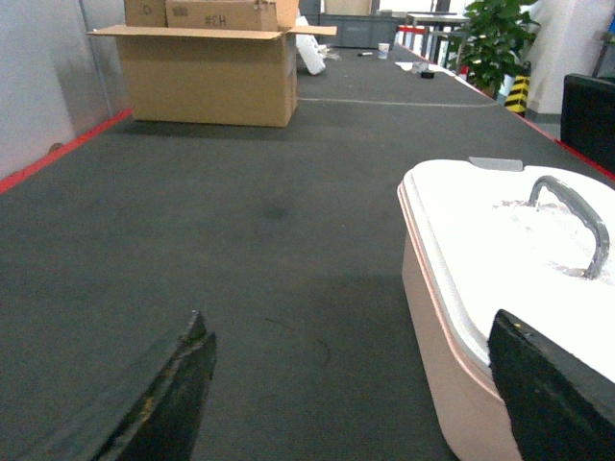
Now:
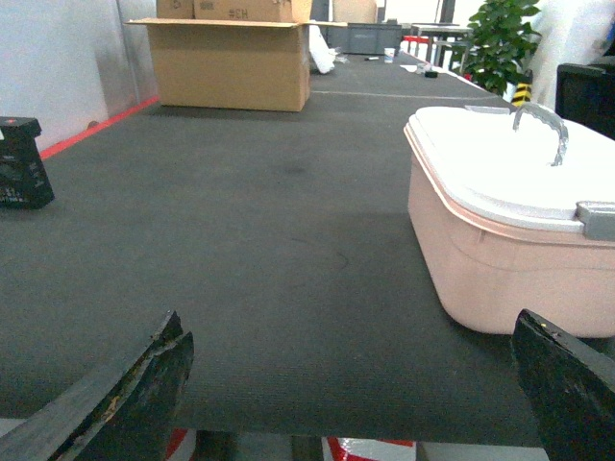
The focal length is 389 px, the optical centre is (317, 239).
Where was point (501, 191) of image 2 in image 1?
hidden
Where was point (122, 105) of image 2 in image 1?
[91, 121]
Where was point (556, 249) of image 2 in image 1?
hidden
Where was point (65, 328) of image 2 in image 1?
out of view
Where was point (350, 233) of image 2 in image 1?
[334, 308]
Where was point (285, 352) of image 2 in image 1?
out of view
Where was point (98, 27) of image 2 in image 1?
[58, 37]
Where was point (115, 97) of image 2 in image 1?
[82, 114]
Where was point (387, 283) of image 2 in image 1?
[376, 390]
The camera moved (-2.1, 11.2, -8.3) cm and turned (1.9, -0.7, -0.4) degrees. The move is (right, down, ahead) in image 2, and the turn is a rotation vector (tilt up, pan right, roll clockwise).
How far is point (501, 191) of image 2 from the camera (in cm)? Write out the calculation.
In image 1: hidden, so can't triangulate
Depth by eye ≈ 30.9 cm
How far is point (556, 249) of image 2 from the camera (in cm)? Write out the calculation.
In image 1: hidden, so can't triangulate
Depth by eye ≈ 31.0 cm
